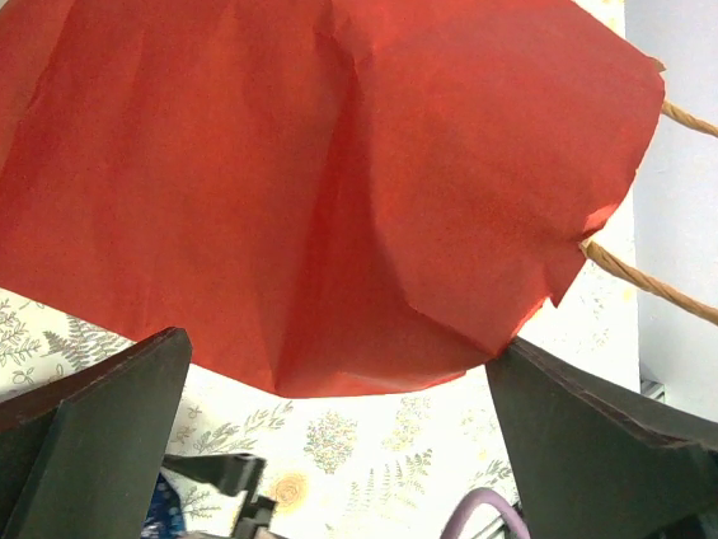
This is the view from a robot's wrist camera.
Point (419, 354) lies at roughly 0.145 m from the camera.
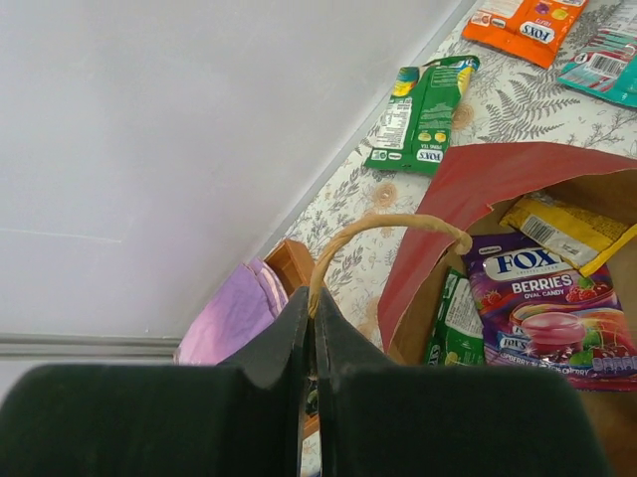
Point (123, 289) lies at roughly 0.642 m from the camera.
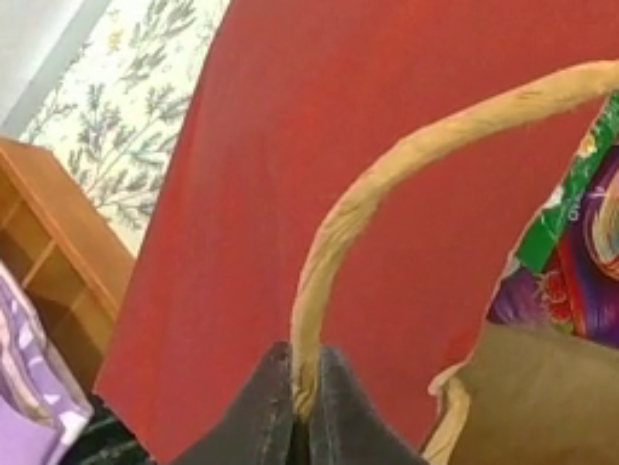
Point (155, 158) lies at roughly 0.547 m from the camera.
